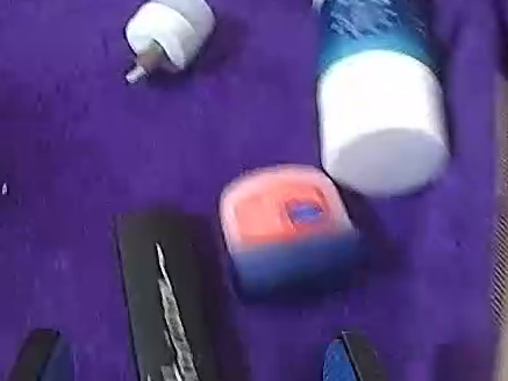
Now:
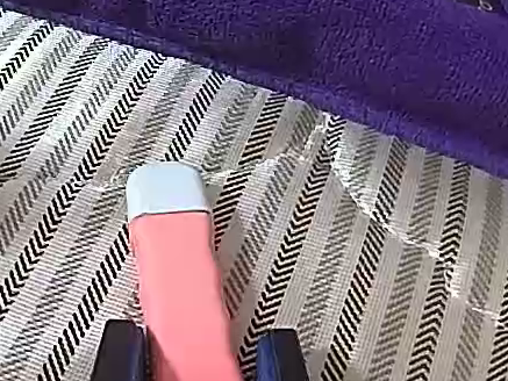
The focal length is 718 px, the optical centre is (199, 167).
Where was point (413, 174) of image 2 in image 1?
out of view
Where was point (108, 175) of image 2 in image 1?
out of view
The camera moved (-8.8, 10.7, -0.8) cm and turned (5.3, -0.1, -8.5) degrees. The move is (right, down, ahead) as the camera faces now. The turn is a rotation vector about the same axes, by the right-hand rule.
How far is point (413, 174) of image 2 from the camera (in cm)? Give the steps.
Same point in image 1: out of view, so can't triangulate
Estimated depth ≈ 15.8 cm
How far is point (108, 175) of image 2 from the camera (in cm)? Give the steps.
Same point in image 1: out of view, so can't triangulate
Estimated depth ≈ 15.4 cm
